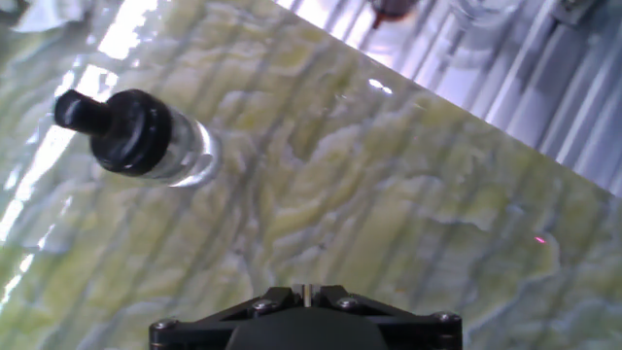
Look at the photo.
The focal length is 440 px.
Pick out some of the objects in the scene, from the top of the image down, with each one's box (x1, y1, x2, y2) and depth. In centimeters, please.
1. metal drying rack: [276, 0, 622, 196], 44.6 cm
2. clear bottle with black cap: [54, 89, 221, 187], 30.9 cm
3. clear glass: [143, 110, 221, 187], 35.9 cm

